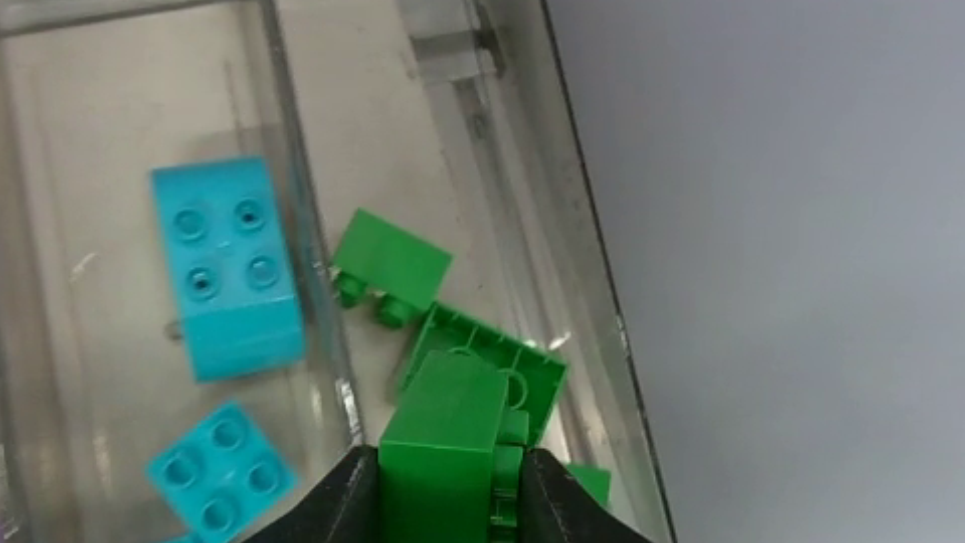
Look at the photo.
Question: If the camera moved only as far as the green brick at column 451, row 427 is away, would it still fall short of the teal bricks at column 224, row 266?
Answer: Yes

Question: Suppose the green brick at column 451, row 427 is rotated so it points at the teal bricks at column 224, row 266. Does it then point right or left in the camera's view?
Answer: Left

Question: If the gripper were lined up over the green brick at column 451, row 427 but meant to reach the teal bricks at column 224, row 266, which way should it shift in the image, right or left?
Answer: Left

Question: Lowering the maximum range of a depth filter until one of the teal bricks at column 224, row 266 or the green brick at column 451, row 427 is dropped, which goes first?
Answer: The teal bricks

